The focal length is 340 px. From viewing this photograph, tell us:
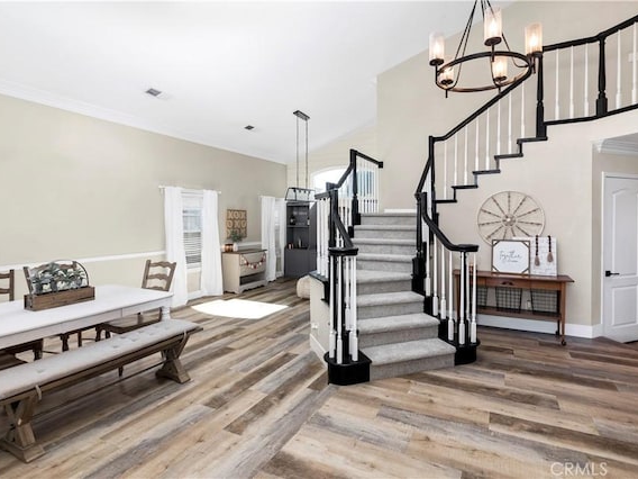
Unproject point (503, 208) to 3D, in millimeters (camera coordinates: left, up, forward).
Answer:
(-2457, 409, 4501)

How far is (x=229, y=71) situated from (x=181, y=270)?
11.2 ft

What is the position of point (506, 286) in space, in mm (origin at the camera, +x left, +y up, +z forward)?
(-2266, -564, 4101)

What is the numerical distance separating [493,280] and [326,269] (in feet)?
6.94

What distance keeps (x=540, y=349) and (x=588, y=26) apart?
4.28 meters

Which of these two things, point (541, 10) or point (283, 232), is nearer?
point (541, 10)

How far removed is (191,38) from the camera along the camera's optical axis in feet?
12.8

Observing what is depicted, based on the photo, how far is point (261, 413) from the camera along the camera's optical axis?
8.68ft

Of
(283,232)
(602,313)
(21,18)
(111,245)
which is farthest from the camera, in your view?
(283,232)

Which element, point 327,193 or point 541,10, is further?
point 541,10

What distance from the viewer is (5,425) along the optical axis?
2.62 m

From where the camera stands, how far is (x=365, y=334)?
11.0ft

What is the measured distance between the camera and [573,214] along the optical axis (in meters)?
4.11

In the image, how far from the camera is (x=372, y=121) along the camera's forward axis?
8176 mm

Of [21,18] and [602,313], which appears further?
[602,313]

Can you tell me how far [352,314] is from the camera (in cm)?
309

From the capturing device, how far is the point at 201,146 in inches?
266

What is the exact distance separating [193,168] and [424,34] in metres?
4.60

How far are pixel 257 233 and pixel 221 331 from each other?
3.87 metres

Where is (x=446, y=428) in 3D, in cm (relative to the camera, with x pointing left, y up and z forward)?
(-88, -131, 236)

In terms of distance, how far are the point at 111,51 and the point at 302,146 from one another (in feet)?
16.3

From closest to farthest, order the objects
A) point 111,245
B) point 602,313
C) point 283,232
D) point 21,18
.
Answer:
point 21,18 < point 602,313 < point 111,245 < point 283,232

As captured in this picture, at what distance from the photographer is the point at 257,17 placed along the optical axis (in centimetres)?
380
